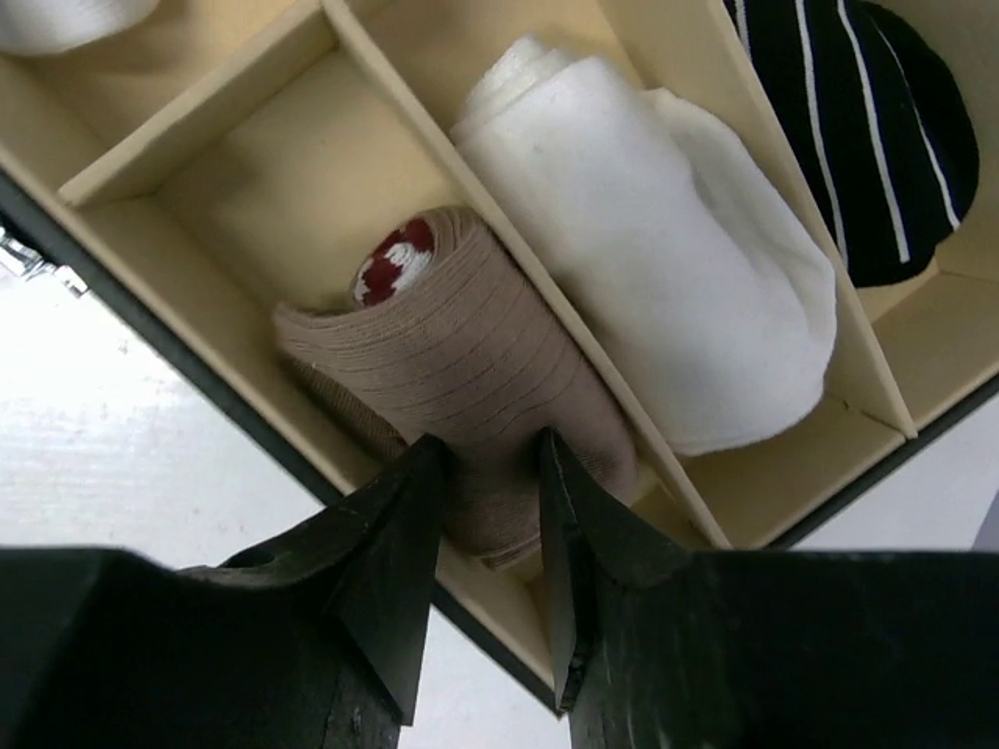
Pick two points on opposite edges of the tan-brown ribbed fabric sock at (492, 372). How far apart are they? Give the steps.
Real size ≈ 4.1 cm
Edge pixels: (405, 438), (558, 323)
Size in the image = √((558 − 405)² + (438 − 323)²) = 191 px
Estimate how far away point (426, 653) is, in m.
0.211
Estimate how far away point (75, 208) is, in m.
0.106
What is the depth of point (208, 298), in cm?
13.1
